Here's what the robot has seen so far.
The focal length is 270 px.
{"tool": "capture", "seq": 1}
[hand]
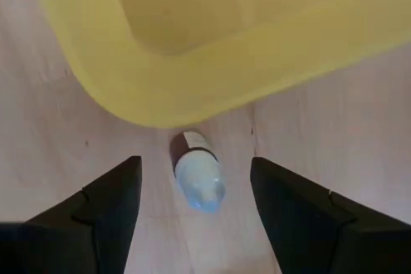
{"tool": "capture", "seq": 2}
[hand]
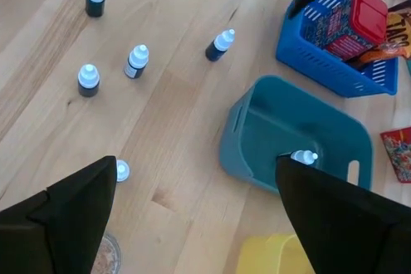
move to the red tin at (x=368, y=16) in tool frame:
right: 20.8cm, up: 6.2cm, forward: 22.8cm
